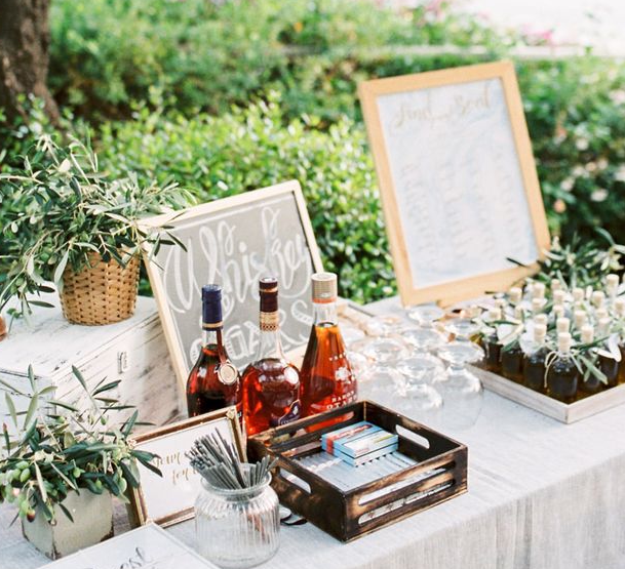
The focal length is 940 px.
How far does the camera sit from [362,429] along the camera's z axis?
1.46 meters

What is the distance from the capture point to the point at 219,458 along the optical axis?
123 centimetres

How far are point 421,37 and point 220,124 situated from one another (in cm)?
211

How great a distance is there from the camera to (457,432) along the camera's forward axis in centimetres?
156

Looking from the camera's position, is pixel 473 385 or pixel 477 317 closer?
pixel 473 385

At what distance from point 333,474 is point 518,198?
1.08 m

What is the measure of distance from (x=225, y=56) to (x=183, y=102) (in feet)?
1.05

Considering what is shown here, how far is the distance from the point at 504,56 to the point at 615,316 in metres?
3.03

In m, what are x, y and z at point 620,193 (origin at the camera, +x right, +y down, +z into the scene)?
(1.37, -0.40, 4.15)

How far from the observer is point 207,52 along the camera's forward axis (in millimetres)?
4513

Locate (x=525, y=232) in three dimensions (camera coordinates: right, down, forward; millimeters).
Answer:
(500, -122, 2196)

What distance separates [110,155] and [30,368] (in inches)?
66.3

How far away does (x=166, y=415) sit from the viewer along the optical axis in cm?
164

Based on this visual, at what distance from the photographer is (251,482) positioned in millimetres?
1200

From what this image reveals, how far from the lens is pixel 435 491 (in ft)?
4.41

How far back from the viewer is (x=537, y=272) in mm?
2172

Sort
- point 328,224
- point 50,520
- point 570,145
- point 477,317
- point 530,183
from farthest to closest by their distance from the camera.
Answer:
1. point 570,145
2. point 328,224
3. point 530,183
4. point 477,317
5. point 50,520

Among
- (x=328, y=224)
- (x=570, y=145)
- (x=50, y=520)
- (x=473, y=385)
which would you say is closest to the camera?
(x=50, y=520)

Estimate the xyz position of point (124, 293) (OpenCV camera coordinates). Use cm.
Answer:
(-31, 2, 157)

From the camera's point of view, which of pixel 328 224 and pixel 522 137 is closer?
pixel 522 137

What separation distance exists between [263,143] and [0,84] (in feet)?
2.89

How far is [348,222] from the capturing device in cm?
274

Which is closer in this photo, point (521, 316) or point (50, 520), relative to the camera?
point (50, 520)
